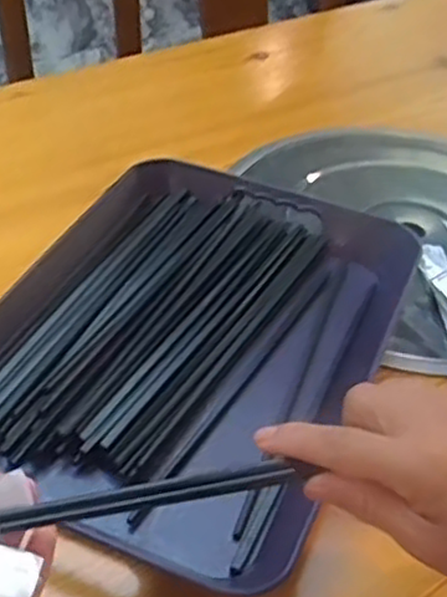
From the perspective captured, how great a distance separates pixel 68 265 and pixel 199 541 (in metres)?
0.236

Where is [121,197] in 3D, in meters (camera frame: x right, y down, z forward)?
(-0.082, -0.078, 0.620)

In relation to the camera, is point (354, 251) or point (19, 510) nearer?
point (19, 510)

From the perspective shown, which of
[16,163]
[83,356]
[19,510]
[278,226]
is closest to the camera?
[19,510]

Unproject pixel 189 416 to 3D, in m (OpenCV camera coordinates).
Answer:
(-0.021, 0.074, 0.471)

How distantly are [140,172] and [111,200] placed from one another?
41 millimetres

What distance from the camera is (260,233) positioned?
0.621m

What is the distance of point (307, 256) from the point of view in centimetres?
61.4

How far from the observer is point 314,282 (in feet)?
1.948

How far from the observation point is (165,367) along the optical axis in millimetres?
500

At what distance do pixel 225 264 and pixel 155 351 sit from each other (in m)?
0.110

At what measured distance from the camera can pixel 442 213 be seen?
0.678 m

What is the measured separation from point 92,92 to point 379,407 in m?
0.567

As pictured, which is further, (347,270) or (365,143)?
(365,143)

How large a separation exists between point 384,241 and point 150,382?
0.224 meters

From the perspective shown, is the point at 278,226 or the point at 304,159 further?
the point at 304,159

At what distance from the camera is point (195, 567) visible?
1.282 ft

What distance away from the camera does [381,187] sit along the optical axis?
2.327 feet

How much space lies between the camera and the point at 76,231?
576 millimetres

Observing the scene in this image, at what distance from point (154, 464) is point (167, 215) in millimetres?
250

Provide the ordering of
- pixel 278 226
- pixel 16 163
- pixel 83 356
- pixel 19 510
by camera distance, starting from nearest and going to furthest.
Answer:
pixel 19 510, pixel 83 356, pixel 278 226, pixel 16 163

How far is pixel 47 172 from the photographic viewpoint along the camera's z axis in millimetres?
708

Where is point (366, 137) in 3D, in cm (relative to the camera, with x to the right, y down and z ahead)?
(13.6, -15.0, 77.2)
